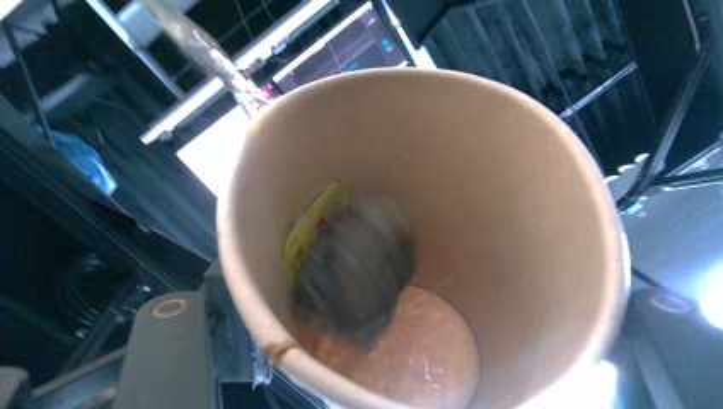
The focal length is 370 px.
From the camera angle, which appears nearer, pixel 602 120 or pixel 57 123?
pixel 57 123

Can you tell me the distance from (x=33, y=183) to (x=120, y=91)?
2.901 feet

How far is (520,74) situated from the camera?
8.048 feet

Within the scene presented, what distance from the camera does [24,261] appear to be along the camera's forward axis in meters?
1.190

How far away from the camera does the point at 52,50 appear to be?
1.672 metres

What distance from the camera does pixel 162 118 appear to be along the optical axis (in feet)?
4.864

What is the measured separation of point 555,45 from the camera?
2393mm

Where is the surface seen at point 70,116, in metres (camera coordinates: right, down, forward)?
(-1.344, -0.406, 1.704)

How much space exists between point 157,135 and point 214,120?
0.387m

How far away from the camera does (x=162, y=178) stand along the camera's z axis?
2.053 m

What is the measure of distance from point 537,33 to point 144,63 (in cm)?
227.7

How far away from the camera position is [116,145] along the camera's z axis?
1928 mm

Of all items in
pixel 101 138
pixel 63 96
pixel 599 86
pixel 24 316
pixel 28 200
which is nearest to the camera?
pixel 28 200

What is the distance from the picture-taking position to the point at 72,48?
169.8 cm

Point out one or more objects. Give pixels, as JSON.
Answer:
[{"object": "cup", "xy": [442, 222]}, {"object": "yellow-green scrap", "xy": [311, 224]}]

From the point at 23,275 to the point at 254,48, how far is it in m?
1.114

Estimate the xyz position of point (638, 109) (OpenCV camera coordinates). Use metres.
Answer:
(2.052, -0.697, 2.716)

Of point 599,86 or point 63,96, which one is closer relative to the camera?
point 63,96
